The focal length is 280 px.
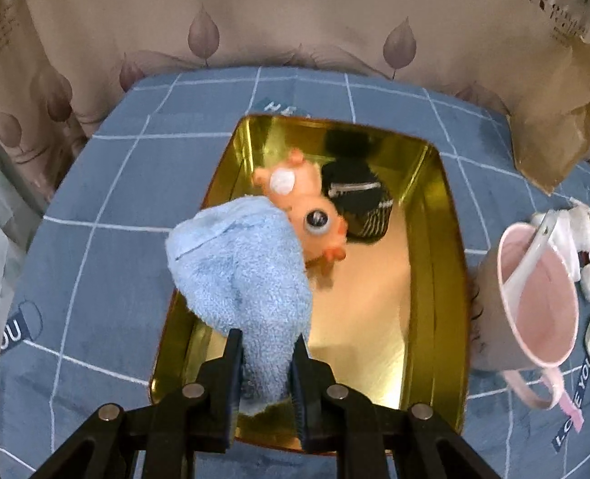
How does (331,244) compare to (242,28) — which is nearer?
(331,244)

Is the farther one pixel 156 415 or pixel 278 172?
pixel 278 172

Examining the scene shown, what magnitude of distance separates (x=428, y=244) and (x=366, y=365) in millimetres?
111

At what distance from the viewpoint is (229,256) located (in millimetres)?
129

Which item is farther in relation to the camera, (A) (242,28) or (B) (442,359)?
(A) (242,28)

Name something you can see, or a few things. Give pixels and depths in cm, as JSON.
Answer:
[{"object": "shiny gold rectangular tray", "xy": [441, 240], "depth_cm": 19.2}, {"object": "orange toy", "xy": [305, 212], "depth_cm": 17.4}, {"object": "fluffy light-blue towel", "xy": [241, 281], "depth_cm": 12.3}]

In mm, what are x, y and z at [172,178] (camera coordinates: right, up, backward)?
(-116, 61, -247)

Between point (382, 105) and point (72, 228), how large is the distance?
1.261 feet

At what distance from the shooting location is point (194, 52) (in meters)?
0.327

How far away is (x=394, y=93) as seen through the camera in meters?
0.338

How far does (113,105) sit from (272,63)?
0.292 m

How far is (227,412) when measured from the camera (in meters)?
0.066

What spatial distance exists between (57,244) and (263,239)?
0.725 feet

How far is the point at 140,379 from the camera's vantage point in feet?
0.510

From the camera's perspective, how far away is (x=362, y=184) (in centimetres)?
22.2

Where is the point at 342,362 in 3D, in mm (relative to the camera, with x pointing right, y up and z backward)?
(34, -82, -173)

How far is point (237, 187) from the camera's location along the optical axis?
0.229m

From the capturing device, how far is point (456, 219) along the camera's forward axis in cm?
17.4
